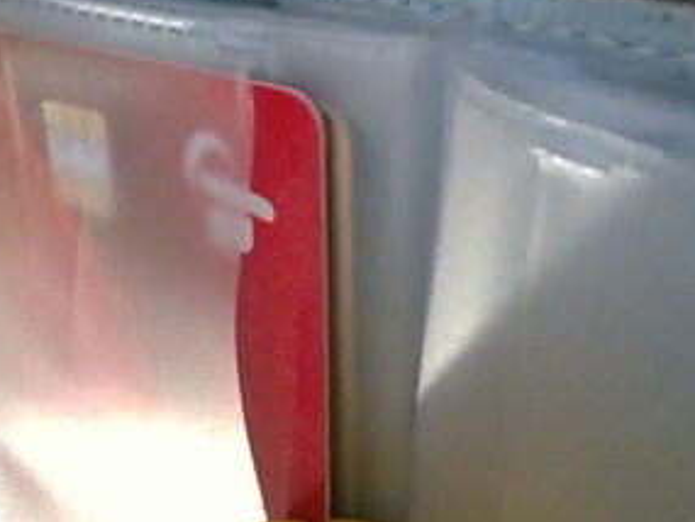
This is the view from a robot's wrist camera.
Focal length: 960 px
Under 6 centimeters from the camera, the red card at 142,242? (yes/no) No.
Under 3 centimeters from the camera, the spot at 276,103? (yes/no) No.
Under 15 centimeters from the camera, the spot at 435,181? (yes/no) Yes.
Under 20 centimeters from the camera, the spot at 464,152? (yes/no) Yes.
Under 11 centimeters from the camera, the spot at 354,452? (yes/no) Yes.
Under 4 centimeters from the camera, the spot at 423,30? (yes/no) No.
